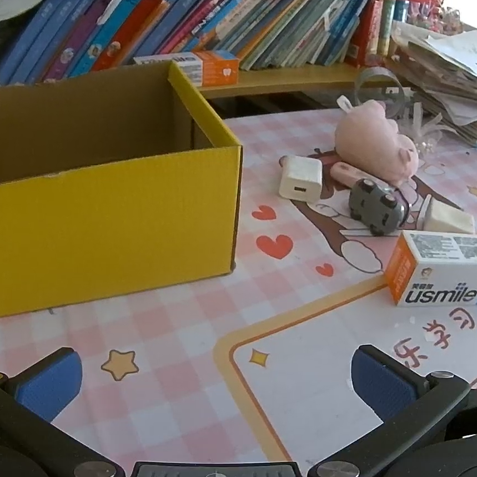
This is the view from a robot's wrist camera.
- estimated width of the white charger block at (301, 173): 4 cm
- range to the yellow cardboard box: 25 cm
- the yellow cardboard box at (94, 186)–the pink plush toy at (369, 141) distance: 33 cm
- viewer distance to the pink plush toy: 45 cm
